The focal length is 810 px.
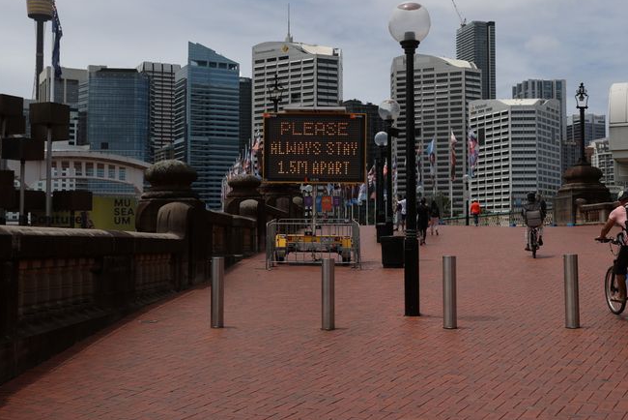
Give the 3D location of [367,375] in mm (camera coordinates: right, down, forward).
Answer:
(478, 1466, 7259)

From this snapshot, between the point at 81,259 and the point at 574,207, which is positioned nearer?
the point at 81,259

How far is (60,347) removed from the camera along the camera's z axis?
27.8ft

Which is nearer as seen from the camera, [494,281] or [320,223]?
[494,281]

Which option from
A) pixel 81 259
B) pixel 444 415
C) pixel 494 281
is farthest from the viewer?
pixel 494 281

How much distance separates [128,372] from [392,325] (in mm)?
3546

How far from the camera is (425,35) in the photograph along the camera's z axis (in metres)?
11.2

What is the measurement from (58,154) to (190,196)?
5691 centimetres

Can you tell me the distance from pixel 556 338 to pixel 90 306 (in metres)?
5.31

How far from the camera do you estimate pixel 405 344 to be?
8.72 metres

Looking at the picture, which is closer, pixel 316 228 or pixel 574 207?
pixel 316 228

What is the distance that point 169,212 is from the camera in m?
14.2

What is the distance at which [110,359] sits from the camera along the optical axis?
8.23 meters

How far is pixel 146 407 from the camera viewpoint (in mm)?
6318

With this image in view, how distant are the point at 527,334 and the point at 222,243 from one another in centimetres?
1058

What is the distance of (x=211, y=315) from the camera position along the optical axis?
10171 millimetres

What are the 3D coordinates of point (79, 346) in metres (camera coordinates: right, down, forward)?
(-2.51, 1.46, 8.81)

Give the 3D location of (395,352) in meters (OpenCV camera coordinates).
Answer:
(0.83, 1.44, 8.25)

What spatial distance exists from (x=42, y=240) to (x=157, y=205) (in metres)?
7.89

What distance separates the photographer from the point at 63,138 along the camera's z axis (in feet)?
56.7

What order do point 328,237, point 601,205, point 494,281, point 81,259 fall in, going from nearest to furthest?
point 81,259 < point 494,281 < point 328,237 < point 601,205

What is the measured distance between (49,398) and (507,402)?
12.0 feet

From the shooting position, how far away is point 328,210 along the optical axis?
77885 millimetres
